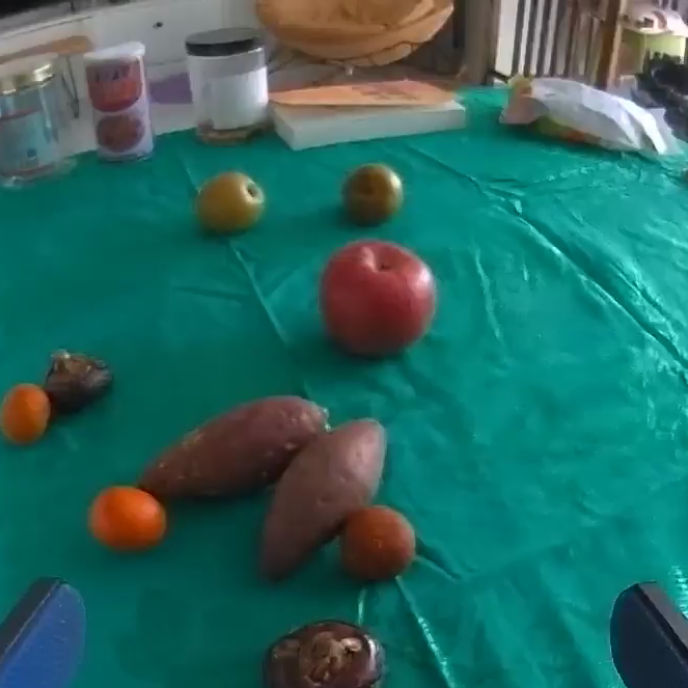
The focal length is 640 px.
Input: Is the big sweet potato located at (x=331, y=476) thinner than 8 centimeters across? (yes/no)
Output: yes
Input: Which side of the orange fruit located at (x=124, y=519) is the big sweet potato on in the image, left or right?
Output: right
